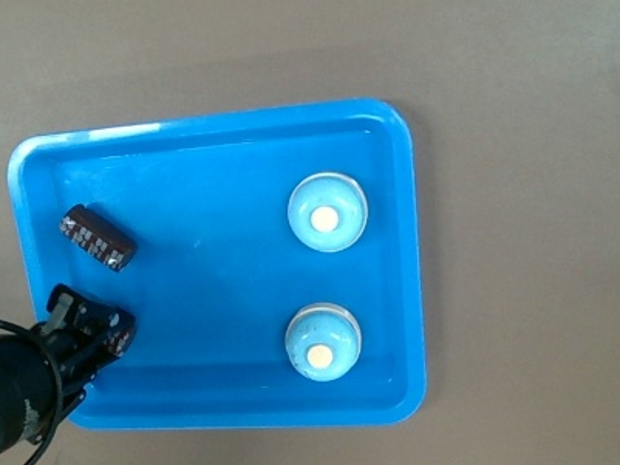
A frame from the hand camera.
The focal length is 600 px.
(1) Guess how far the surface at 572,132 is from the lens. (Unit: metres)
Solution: About 0.458 m
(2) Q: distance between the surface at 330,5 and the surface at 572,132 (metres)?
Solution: About 0.208 m
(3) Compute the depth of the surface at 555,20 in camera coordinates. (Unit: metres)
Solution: About 0.446 m
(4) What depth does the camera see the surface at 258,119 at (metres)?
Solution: About 0.456 m
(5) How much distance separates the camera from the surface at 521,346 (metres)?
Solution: About 0.493 m
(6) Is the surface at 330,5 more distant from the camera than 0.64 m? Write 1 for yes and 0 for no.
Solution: 0
